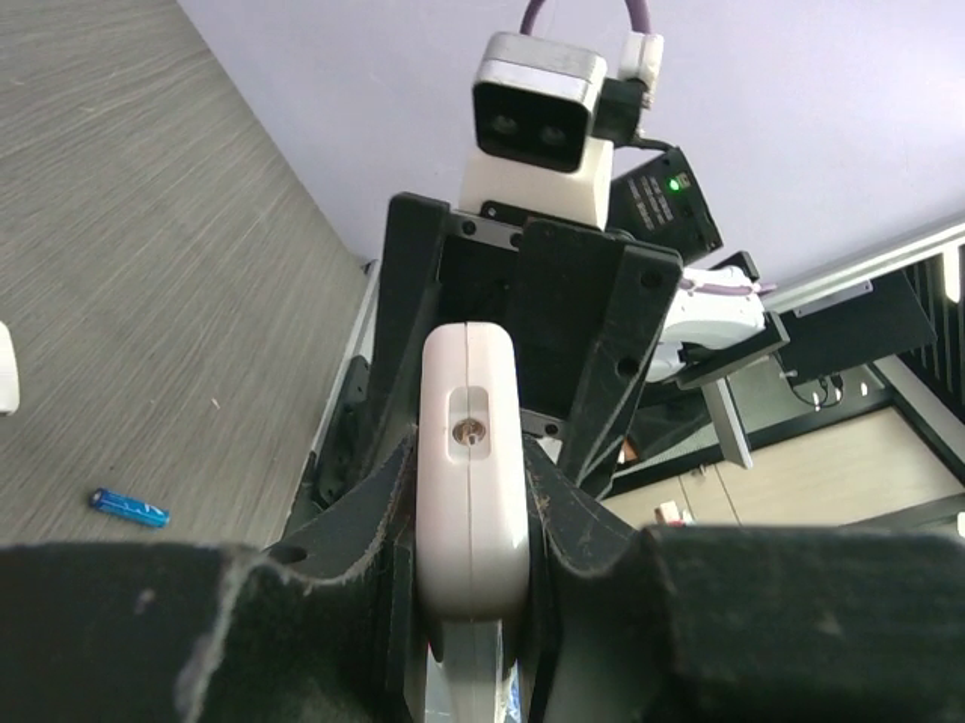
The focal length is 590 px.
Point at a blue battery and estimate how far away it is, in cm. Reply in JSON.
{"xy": [106, 500], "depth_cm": 30.8}
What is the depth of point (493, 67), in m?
0.189
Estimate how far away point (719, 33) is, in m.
0.639
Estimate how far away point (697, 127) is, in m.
0.696
